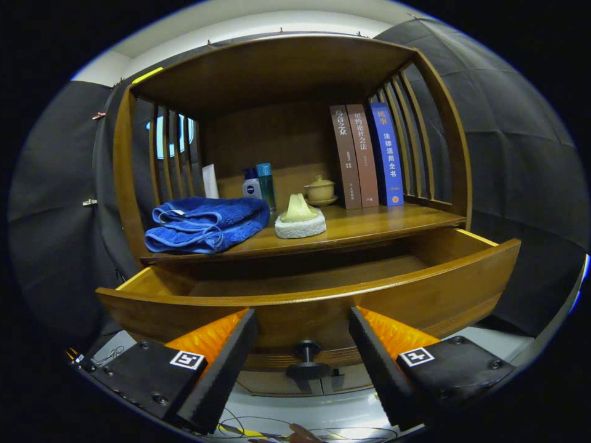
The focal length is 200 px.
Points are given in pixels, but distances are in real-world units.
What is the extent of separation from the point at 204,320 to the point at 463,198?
0.375 m

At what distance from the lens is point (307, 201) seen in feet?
1.691

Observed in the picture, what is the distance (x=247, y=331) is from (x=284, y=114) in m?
0.611

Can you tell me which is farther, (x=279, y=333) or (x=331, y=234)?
(x=331, y=234)

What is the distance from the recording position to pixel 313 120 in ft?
1.726

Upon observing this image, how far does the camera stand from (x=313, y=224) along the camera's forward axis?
0.269m

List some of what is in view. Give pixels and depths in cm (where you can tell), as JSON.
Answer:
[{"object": "countertop", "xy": [371, 224], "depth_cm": 28.7}, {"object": "knob", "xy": [307, 360]}]

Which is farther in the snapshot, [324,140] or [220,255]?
[324,140]

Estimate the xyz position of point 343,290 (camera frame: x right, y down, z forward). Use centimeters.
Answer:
(3.4, 5.7, 13.5)

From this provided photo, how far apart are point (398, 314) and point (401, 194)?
0.336 meters

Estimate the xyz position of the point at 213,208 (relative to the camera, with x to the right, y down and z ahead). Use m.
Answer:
(-0.131, -0.025, 0.306)

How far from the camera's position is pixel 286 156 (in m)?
0.555

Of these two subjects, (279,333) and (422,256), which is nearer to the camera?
(279,333)

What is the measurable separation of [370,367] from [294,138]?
59.4 cm

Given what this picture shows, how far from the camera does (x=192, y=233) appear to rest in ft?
0.861

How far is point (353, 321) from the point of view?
121mm

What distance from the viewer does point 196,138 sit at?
19.74 inches

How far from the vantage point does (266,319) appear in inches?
5.23
